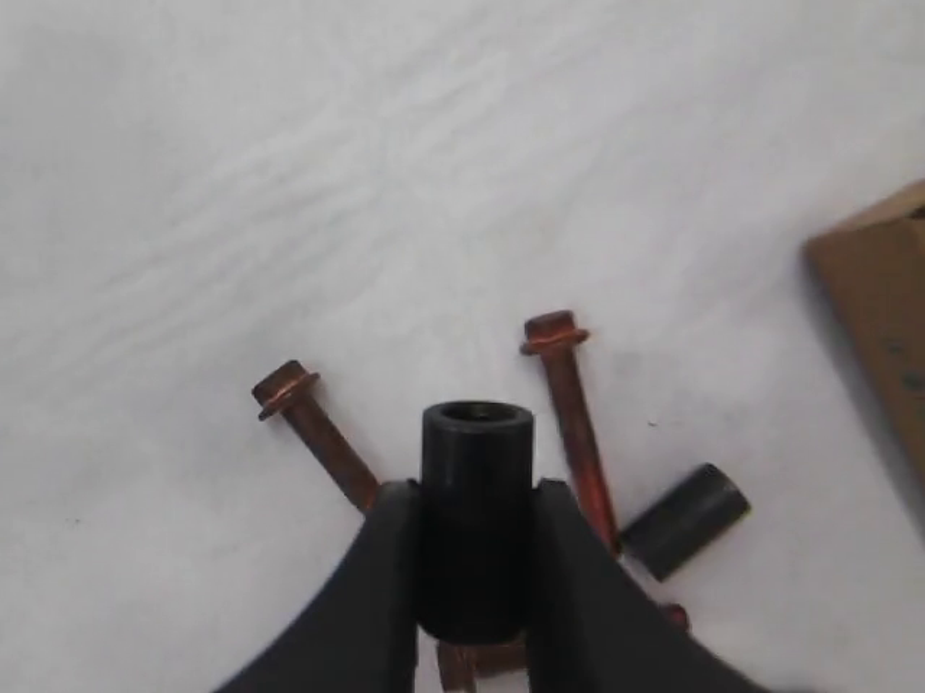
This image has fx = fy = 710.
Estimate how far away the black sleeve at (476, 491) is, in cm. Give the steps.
Physical span ≈ 3.8 cm
Edge pixels: (473, 644), (478, 400)
Apparent span = √((478 − 473)² + (644 − 400)²) = 244 px
Depth = focal length × physical span / apparent span = 710 × 3.8 / 244 = 11.1 cm
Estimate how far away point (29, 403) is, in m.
0.20
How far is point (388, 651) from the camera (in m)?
0.07
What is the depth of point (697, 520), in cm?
20.0
